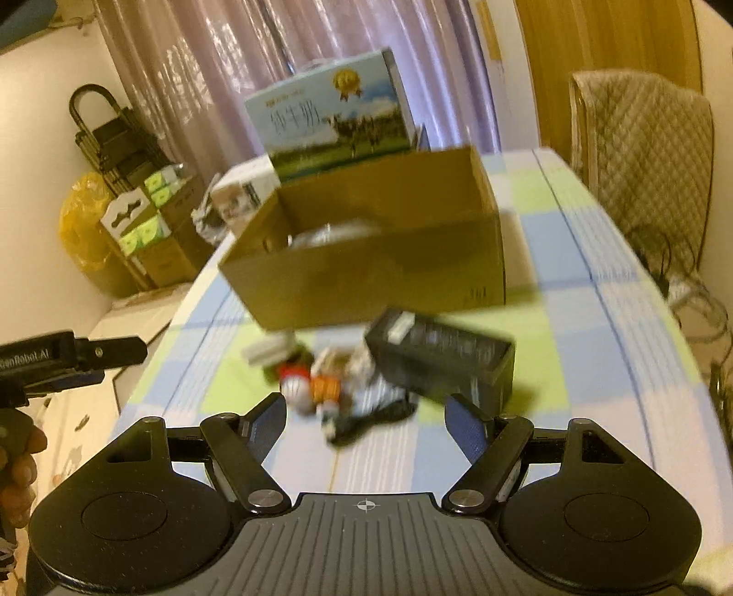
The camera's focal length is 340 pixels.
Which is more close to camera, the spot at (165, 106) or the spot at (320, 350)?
The spot at (320, 350) is closer to the camera.
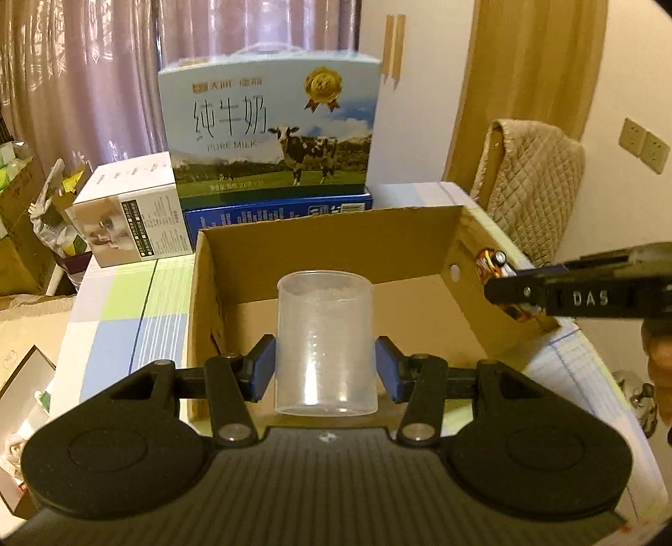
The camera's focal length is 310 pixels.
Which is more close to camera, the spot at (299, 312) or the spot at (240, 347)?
The spot at (299, 312) is closer to the camera.
